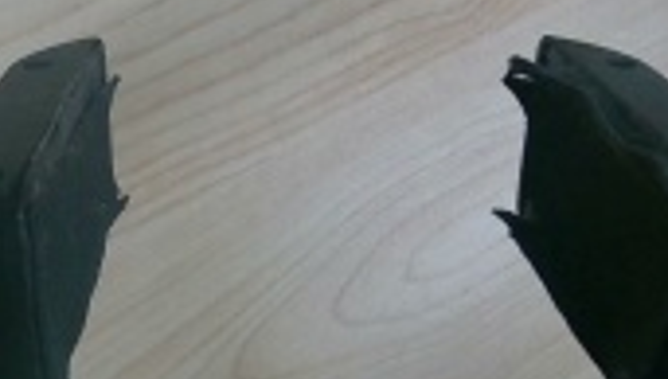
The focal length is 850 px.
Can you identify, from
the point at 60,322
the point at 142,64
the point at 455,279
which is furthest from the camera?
the point at 455,279

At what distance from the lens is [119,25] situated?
0.675 ft

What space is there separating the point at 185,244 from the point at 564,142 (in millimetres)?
130

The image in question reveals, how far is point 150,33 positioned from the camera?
0.208 metres

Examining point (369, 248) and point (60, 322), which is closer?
point (60, 322)

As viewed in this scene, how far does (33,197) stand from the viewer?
0.254 feet

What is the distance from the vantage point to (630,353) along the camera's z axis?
0.299ft

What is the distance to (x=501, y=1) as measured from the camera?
0.739ft

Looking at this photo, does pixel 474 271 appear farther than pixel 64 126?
Yes

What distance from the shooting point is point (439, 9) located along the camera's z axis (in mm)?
222

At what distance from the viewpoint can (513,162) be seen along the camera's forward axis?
0.229 m

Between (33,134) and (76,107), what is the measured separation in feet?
0.034

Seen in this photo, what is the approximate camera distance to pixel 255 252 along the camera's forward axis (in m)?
0.217

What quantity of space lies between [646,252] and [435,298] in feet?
0.467

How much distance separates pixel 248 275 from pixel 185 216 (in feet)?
0.072

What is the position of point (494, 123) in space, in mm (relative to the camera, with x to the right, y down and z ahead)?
(42, -18, 228)

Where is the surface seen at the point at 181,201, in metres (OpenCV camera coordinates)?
(-0.039, 0.003, 0.213)

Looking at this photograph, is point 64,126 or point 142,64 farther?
point 142,64

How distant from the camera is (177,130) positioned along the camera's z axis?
8.30 inches

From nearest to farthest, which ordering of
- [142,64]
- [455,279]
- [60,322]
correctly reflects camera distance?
[60,322] < [142,64] < [455,279]

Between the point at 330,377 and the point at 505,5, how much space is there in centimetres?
10.8

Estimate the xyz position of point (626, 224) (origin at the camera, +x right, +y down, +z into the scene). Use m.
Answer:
(0.030, 0.003, 0.090)
